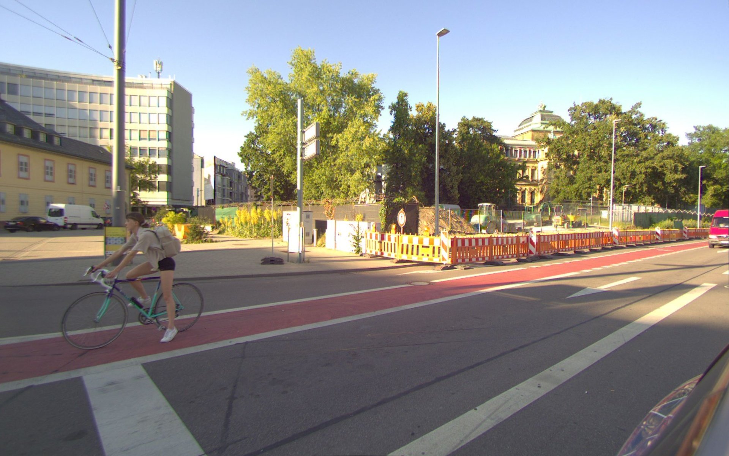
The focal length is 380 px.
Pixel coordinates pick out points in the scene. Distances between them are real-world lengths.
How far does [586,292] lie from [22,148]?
5497 cm

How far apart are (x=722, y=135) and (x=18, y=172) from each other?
115 m

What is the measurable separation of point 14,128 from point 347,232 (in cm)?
4621

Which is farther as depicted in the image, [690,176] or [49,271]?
[690,176]

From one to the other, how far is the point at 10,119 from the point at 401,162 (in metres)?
45.7

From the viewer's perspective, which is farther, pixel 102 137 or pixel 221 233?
pixel 102 137

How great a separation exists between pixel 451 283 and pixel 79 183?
189ft

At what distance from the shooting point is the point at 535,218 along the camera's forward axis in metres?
47.1

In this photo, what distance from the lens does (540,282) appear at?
946cm

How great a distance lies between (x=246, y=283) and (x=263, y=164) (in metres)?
43.0

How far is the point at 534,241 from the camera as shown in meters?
16.7

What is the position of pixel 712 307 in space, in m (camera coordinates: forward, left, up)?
(6.67, -6.24, -1.43)

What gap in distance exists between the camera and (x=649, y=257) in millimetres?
16288

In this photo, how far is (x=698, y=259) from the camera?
1515cm

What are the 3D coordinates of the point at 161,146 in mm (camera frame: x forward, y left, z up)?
(73881, 38734, 14543)

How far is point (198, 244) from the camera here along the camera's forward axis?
2008 centimetres

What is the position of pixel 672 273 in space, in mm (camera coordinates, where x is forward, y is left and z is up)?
(11010, -9154, -1407)

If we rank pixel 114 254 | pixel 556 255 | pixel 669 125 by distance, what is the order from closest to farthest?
pixel 114 254 < pixel 556 255 < pixel 669 125

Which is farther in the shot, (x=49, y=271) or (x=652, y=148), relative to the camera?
(x=652, y=148)

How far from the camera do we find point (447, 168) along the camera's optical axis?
54.8 meters

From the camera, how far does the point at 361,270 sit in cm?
1252

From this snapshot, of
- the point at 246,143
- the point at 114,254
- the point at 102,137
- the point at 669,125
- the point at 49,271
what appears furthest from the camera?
the point at 102,137

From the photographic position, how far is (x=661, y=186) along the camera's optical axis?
6637cm
